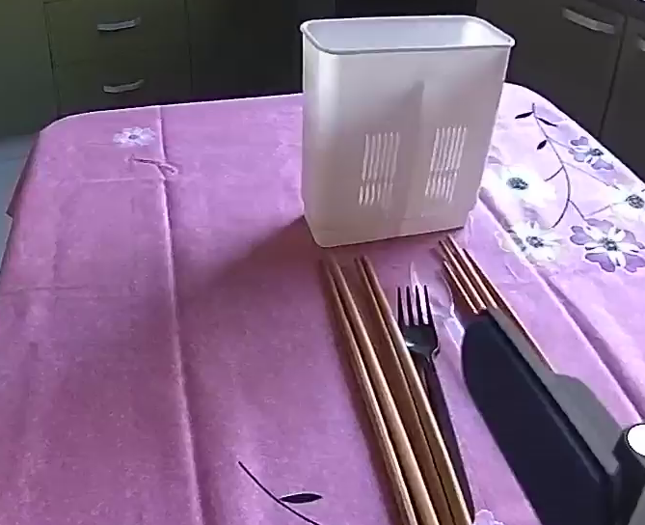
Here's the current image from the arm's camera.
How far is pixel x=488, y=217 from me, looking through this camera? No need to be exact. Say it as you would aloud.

Four hundred ninety-one millimetres.

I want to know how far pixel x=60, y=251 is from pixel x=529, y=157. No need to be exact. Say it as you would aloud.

Four hundred forty-nine millimetres.

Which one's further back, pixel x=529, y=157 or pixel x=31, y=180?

Pixel x=529, y=157.

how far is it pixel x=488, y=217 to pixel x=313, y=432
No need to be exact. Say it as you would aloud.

Two hundred fifty-four millimetres.

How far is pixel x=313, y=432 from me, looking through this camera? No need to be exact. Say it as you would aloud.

Three hundred twenty-six millimetres.

